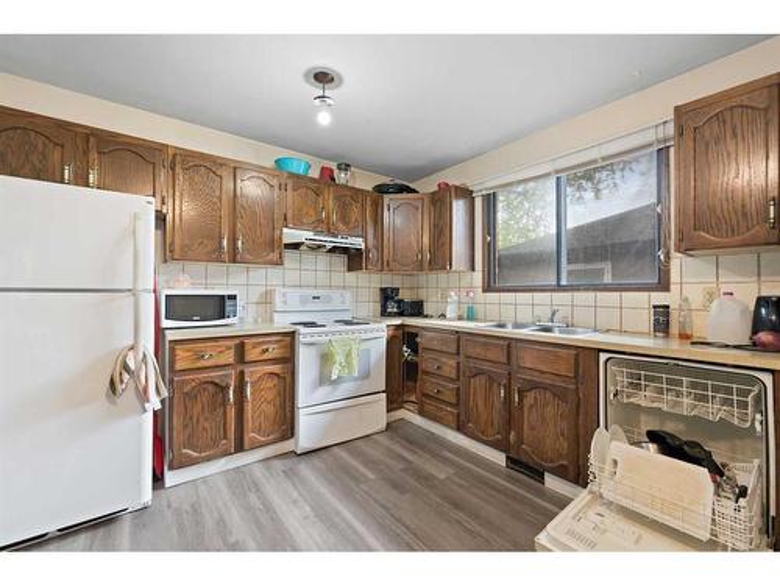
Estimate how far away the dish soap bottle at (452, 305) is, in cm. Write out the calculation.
Opposite edges: (453, 290), (450, 319)
Actual size ≈ 27.0 cm
Size in pixels = √((453 − 450)² + (319 − 290)²) = 29 px
Focal length ≈ 330 px
Depth = focal length × actual size / size in pixels = 330 × 27.0 / 29 = 307.2 cm
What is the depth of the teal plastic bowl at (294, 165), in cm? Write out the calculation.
Opposite edges: (273, 161), (310, 168)
Actual size ≈ 30.5 cm
Size in pixels = √((310 − 273)² + (168 − 161)²) = 38 px
Depth = focal length × actual size / size in pixels = 330 × 30.5 / 38 = 264.9 cm
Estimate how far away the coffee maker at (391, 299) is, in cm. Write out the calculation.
Opposite edges: (390, 286), (390, 316)
Actual size ≈ 31.5 cm
Size in pixels = 316 − 286 = 30 px
Depth = focal length × actual size / size in pixels = 330 × 31.5 / 30 = 346.5 cm
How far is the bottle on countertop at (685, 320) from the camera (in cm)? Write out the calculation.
Opposite edges: (685, 295), (685, 340)
Actual size ≈ 24.5 cm
Size in pixels = 340 − 295 = 45 px
Depth = focal length × actual size / size in pixels = 330 × 24.5 / 45 = 179.7 cm
